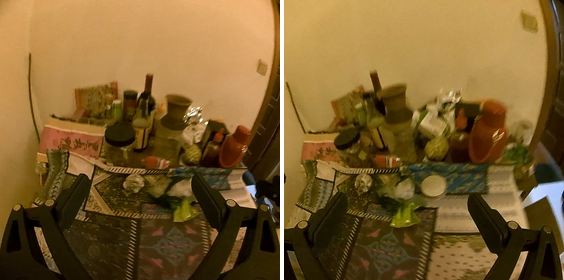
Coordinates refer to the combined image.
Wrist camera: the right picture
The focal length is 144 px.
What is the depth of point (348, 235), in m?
0.326
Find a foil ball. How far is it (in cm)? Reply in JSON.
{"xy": [364, 183], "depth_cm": 40.0}
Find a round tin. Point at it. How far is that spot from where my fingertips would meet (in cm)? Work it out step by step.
Where the fingertips would meet: pixel (408, 193), depth ≈ 12.9 cm
Round tin: pixel (433, 186), depth ≈ 37.2 cm
Forward = object depth - fingertip depth = 37.2 - 12.9 = 24.3 cm
Right of the fingertips ≈ 7.0 cm
Down from the fingertips ≈ 5.1 cm
Total distance = √(forward² + right² + down²) = √(24.3² + 7.0² + 5.1²) = 25.8 cm
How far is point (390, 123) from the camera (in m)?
0.401
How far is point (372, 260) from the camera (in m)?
0.269
